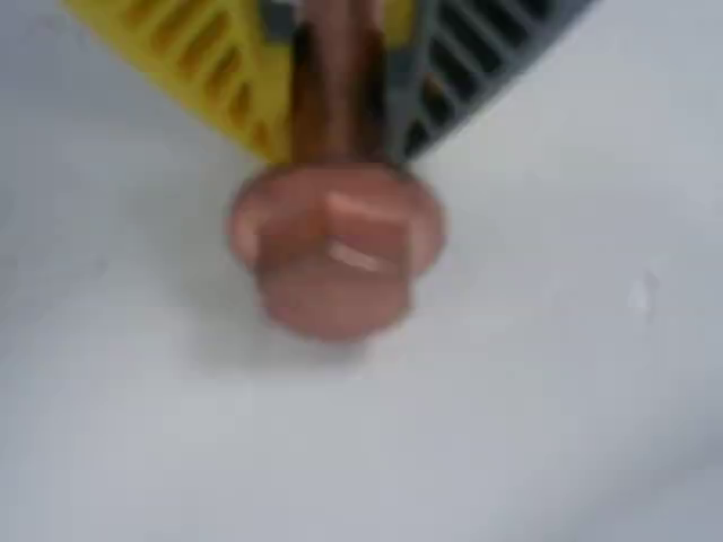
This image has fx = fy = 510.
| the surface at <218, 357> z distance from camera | 144 millimetres |
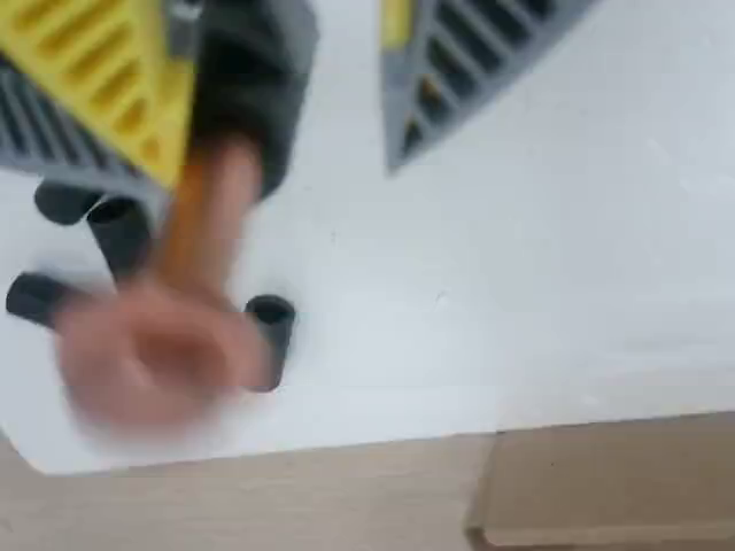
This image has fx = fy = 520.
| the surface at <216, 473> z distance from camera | 280 millimetres |
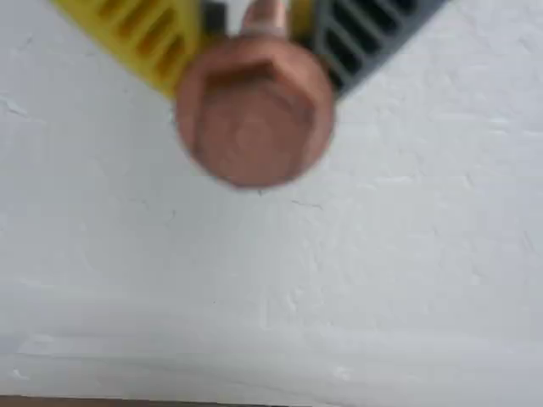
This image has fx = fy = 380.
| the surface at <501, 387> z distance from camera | 193 millimetres |
